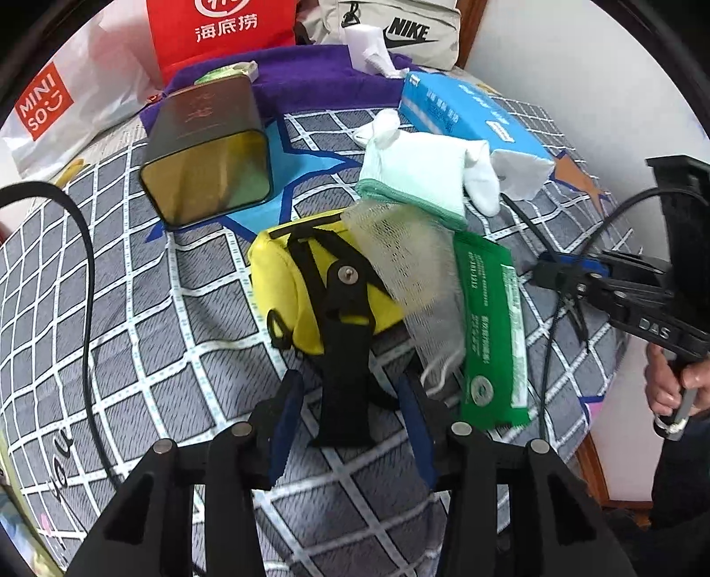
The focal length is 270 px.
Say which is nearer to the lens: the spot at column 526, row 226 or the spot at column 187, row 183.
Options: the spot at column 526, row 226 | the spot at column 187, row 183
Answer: the spot at column 187, row 183
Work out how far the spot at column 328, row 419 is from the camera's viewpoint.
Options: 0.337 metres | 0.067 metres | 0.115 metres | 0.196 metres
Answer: 0.115 metres
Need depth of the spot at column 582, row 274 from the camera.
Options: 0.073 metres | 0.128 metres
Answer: 0.128 metres
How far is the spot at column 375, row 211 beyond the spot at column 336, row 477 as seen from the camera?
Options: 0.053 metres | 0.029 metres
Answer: 0.029 metres
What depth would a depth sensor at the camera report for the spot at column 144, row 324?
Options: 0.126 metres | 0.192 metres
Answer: 0.126 metres
